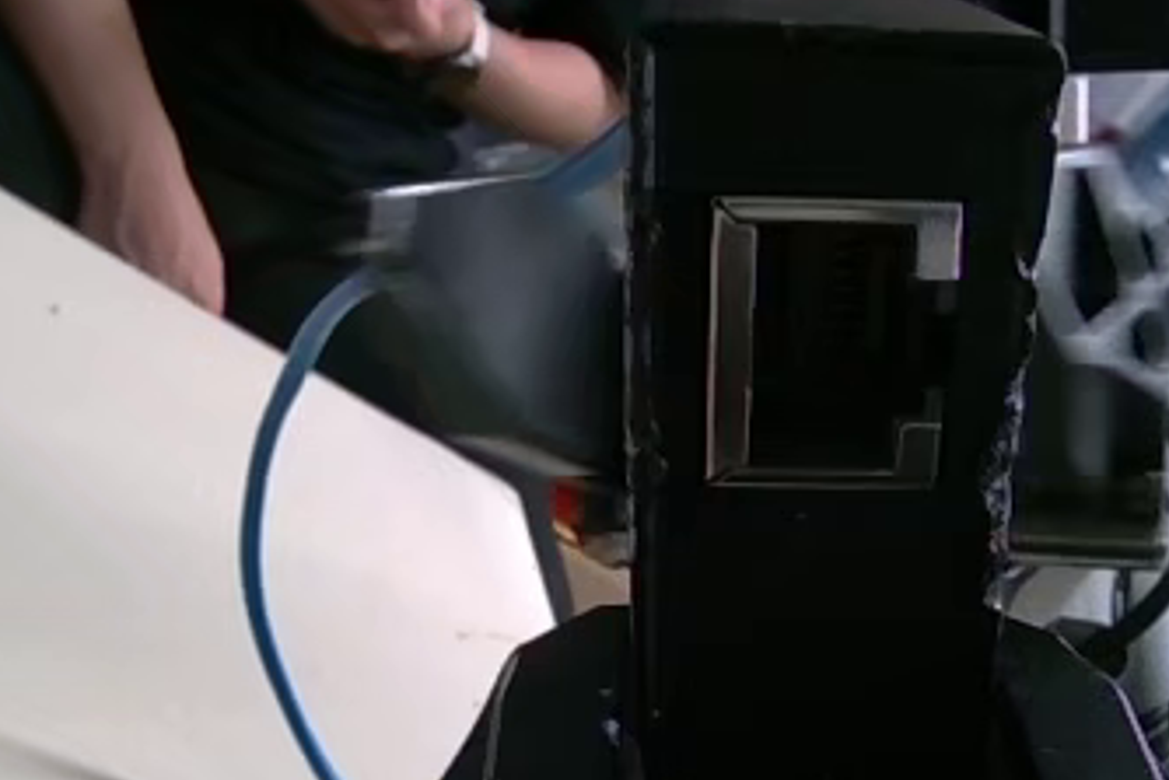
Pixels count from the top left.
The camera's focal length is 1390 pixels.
width of the port?
=> Approx. 13 millimeters.
Give the depth of the port relative to the camera.
=> Approx. 78 millimeters.
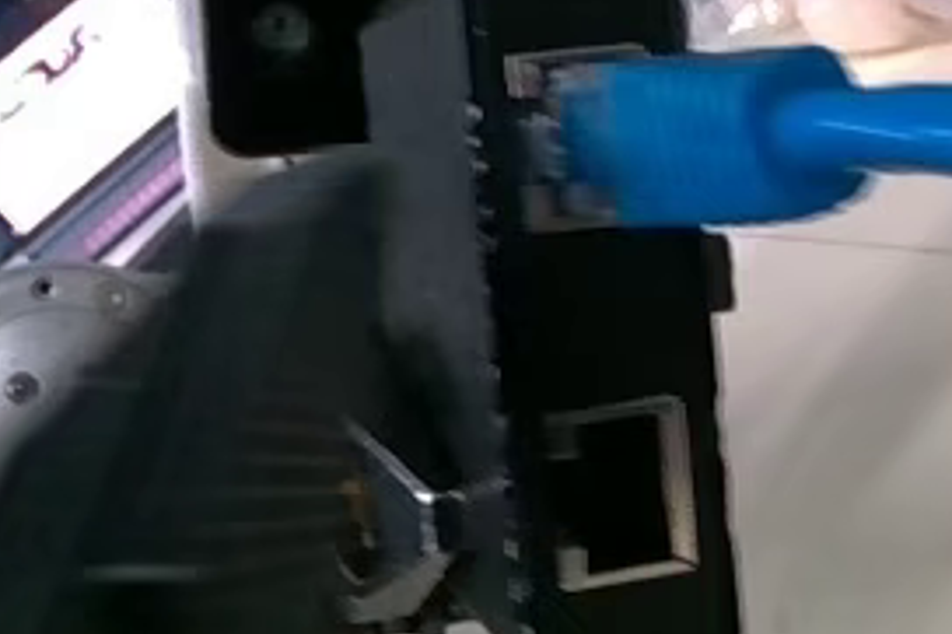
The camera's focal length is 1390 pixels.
Give the depth of the port at [621, 481] relative to the camera.
=> Approx. 128 millimeters.
